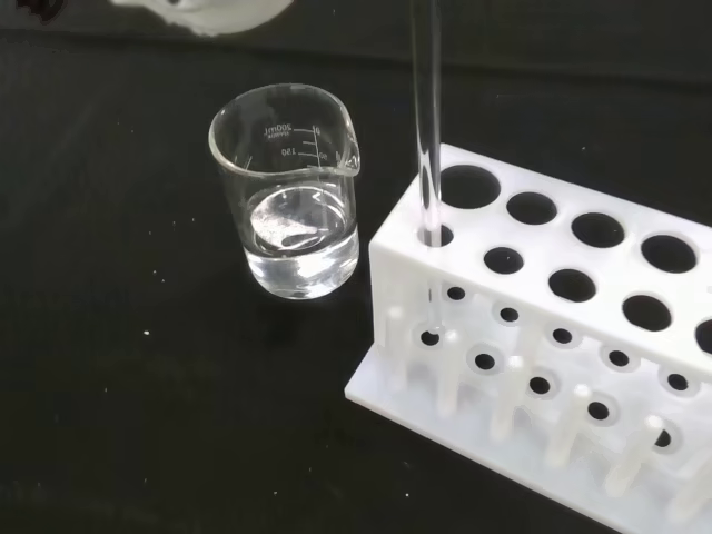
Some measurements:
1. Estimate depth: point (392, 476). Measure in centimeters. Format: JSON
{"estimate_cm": 31.3}
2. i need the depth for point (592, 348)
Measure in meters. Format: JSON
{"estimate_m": 0.340}
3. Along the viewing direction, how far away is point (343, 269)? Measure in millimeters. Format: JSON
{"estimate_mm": 374}
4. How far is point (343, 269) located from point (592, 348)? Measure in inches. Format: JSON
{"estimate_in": 5.3}
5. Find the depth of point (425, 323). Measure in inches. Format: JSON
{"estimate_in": 13.9}
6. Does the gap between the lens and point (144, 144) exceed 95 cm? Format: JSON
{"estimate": false}
